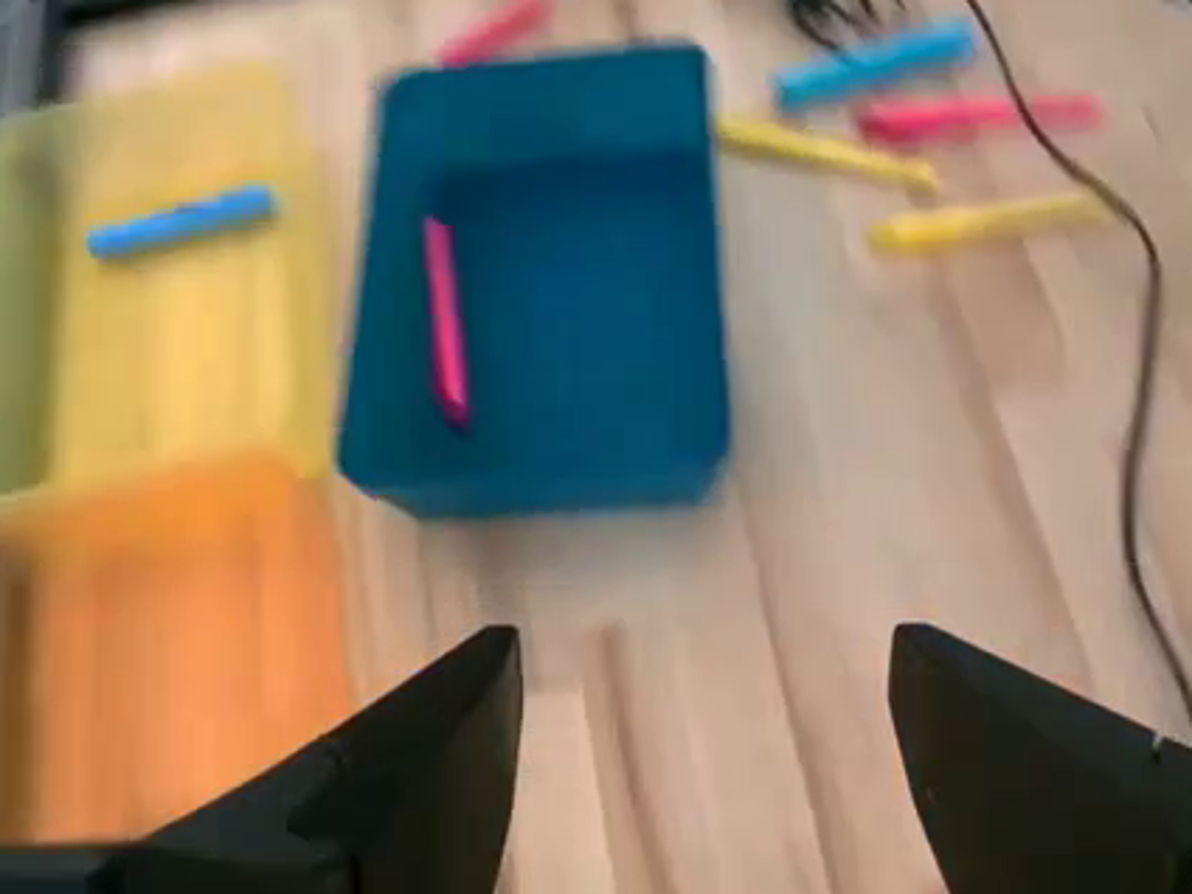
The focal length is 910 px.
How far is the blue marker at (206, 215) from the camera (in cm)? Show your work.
True size ≈ 12.0 cm
Opposite edges: (87, 246), (272, 198)
Apparent size = sqrt((272 - 87)^2 + (246 - 198)^2) = 191 px
Distance from the camera = focal length * true size / apparent size = 910 * 12.0 / 191 = 57.2 cm
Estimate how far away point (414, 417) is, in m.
0.492
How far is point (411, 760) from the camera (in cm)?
7.1
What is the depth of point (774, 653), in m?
0.434
